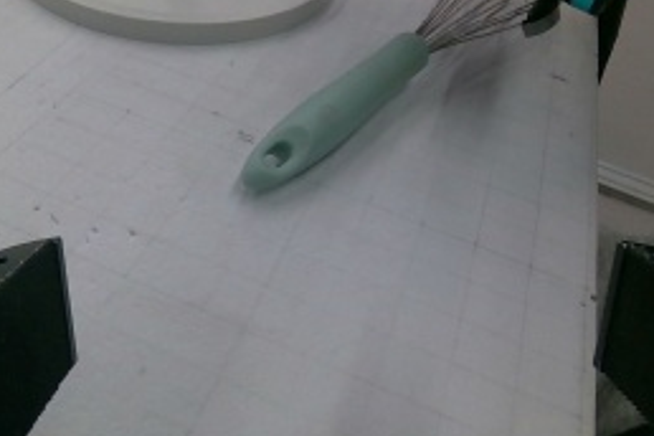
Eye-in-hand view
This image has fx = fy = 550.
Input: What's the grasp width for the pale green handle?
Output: about 2.4 cm
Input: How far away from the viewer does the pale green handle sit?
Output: about 24.5 cm
